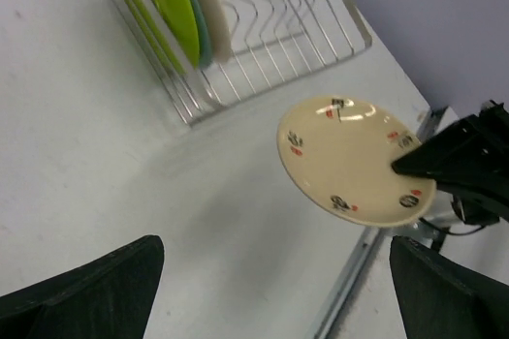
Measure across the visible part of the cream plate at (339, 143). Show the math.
Actual span: about 15.1 cm
Edge pixels: (281, 123), (433, 199)
Span in the image = sqrt((433 - 281)^2 + (199 - 123)^2) = 170 px
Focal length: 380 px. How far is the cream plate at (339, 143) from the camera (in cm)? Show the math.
Depth = focal length * actual span / span in the image = 380 * 15.1 / 170 = 33.8 cm
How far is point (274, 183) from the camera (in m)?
0.523
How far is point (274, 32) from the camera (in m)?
0.594
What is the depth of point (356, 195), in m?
0.333
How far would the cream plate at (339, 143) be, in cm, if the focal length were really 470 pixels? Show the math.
Depth = focal length * actual span / span in the image = 470 * 15.1 / 170 = 41.7 cm
